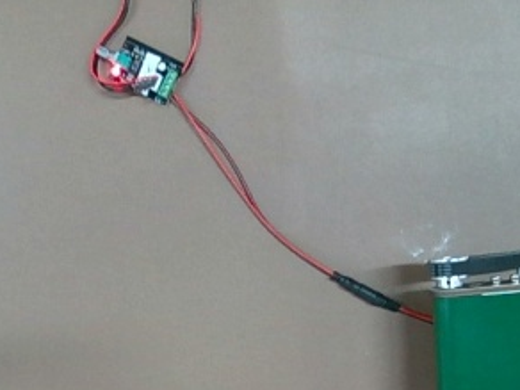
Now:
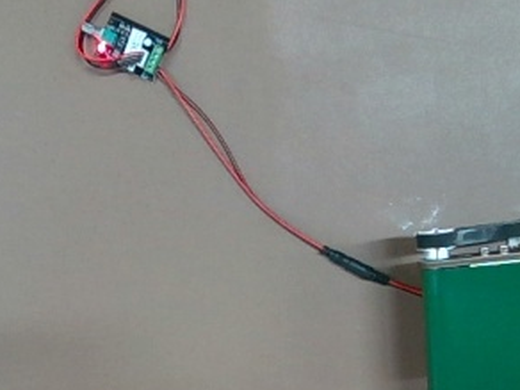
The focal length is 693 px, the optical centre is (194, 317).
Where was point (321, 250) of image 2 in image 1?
[331, 275]
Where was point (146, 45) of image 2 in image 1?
[161, 69]
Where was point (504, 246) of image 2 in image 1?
[516, 276]
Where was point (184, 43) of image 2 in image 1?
[198, 68]
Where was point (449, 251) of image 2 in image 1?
[461, 280]
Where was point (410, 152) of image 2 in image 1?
[422, 179]
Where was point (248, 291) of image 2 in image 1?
[258, 315]
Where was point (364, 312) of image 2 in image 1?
[373, 338]
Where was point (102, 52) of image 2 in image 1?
[116, 75]
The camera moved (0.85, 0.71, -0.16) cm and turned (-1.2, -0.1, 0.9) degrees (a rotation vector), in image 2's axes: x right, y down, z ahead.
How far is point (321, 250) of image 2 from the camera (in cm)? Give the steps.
In image 1: (331, 275)
Lens distortion: small
With the camera's turn undone = (331, 275) rotated by (1.2, 0.1, -0.9) degrees = (332, 258)
Parallax in x = 332 − 321 = 11 px
Pixels from centre = 332 − 194 = 138 px
Depth = (focal length × move right − pixels from centre × move ahead) / parallax = (693 × 0.85 − 138 × (-0.16)) / 11 = (589.05 − (-22.08)) / 11 = 611.13 / 11 = 55.6 cm
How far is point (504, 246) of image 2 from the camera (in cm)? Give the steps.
In image 1: (516, 276)
Lens distortion: small
With the camera's turn undone = (516, 276) rotated by (1.2, 0.1, -0.9) degrees = (517, 256)
Parallax in x = 517 − 504 = 13 px
Pixels from centre = 517 − 194 = 323 px
Depth = (focal length × move right − pixels from centre × move ahead) / parallax = (693 × 0.85 − 323 × (-0.16)) / 13 = (589.05 − (-51.68)) / 13 = 640.73 / 13 = 49.3 cm
